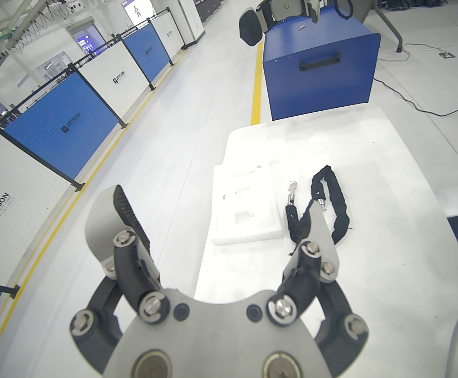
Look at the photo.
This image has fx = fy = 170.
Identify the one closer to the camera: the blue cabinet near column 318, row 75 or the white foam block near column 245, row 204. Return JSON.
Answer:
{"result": "white foam block"}
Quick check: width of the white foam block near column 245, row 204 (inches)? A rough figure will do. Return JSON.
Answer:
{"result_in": 8}
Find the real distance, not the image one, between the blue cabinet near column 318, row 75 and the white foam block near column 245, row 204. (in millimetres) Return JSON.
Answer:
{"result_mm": 600}
